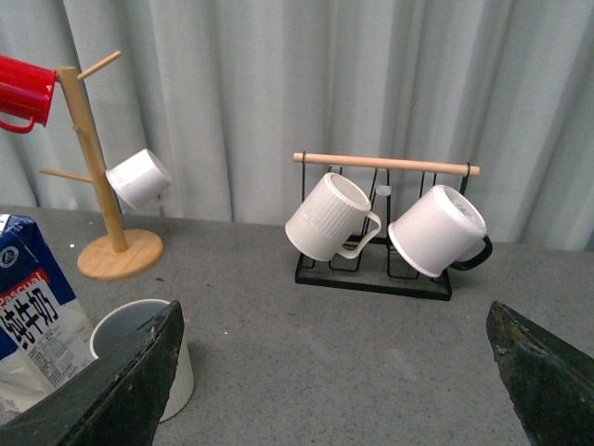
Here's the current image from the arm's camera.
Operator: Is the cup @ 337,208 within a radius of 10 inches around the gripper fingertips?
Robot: No
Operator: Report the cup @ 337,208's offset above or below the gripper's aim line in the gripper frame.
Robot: Down by 5.6 inches
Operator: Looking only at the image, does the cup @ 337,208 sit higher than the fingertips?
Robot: Yes
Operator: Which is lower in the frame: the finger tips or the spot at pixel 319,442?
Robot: The spot at pixel 319,442
